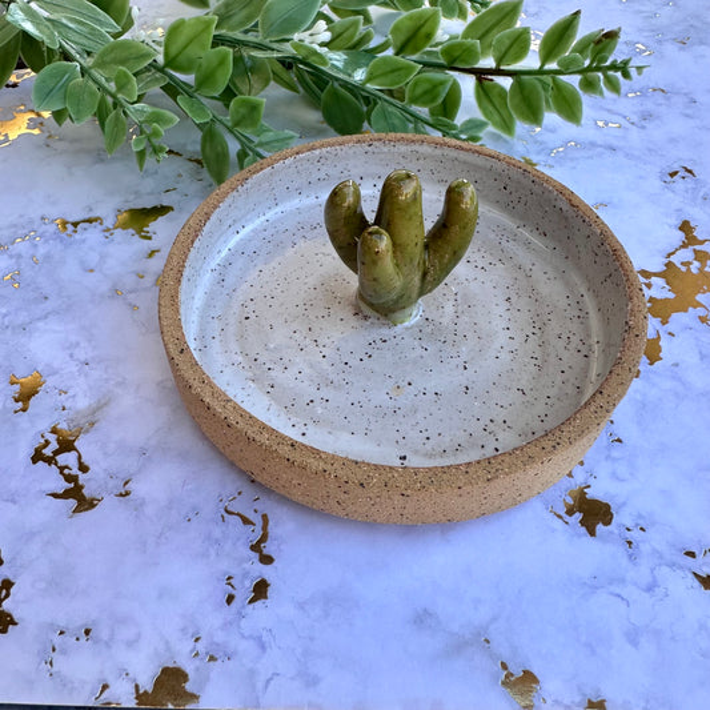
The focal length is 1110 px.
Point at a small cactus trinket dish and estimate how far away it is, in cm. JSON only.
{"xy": [394, 343], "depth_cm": 26.8}
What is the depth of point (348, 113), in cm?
32.8
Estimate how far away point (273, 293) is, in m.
0.280
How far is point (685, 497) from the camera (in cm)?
25.2
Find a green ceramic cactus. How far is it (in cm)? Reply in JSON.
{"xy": [400, 241], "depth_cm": 25.3}
